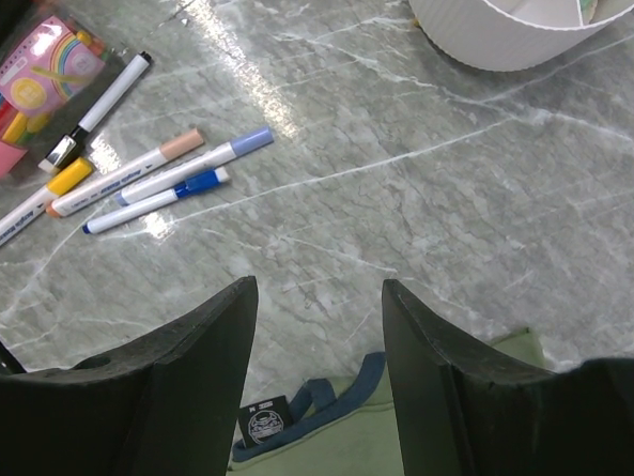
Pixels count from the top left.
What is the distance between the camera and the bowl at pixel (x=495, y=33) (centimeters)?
24.4 centimeters
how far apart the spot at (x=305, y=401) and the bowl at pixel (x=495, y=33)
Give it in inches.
11.1 inches
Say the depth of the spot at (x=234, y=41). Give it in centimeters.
31.5 centimeters
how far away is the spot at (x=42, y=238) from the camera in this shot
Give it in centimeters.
31.6 centimeters
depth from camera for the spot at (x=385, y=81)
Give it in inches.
12.6 inches
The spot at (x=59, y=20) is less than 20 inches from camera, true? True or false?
true
